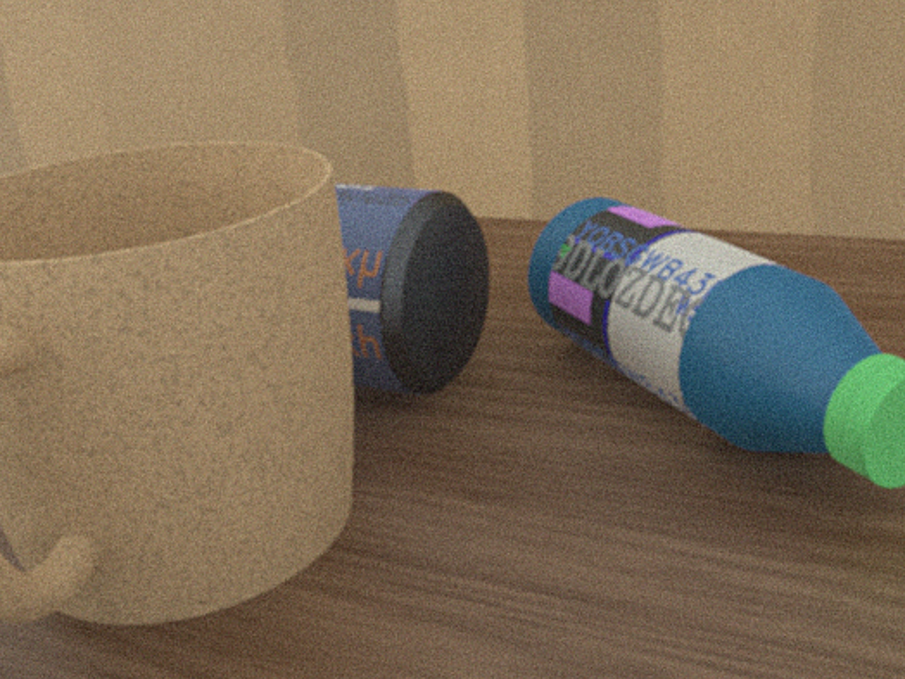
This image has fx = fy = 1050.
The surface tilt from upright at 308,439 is 6°.
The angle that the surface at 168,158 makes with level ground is 90°.
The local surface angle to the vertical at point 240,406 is 4°.
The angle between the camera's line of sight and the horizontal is 24°.
